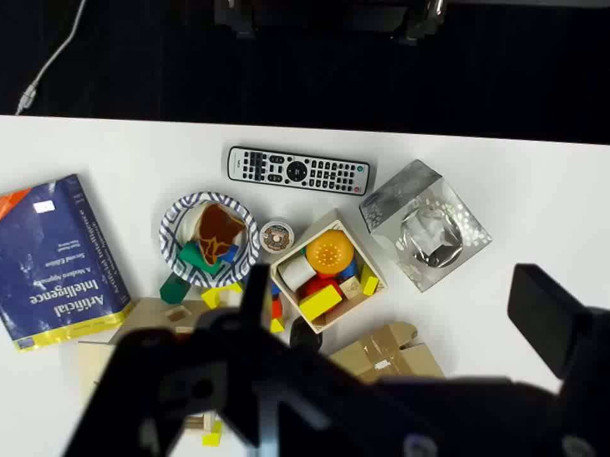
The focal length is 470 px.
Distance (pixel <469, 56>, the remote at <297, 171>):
0.917 meters
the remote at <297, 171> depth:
0.679 meters
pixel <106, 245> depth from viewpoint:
0.715 meters
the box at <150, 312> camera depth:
0.703 meters
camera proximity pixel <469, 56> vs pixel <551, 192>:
pixel <551, 192>
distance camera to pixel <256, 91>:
1.369 meters
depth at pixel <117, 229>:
0.712 meters
